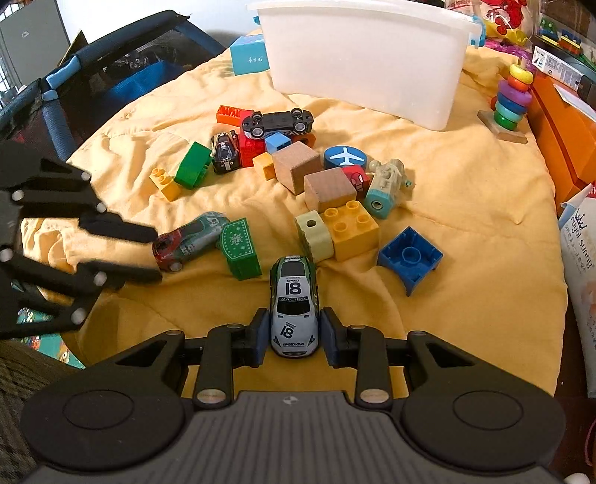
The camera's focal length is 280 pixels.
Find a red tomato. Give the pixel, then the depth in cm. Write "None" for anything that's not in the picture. None
Give the pixel coordinates of a red brick. Write "None" for anything that's not in the picture. (247,149)
Locate a dark car and estimate the distance from the camera (cm). Write "None" for anything that's not in the picture. (225,152), 24 cm
the depth at the black car at (277,123), in cm? Roughly is fine. Tell me briefly. Write "None" for anything that's not in the picture. Looks like 23 cm.
Point to a green brick, then give the depth in cm. Write "None" for anything that's not in the picture. (193,165), 22 cm
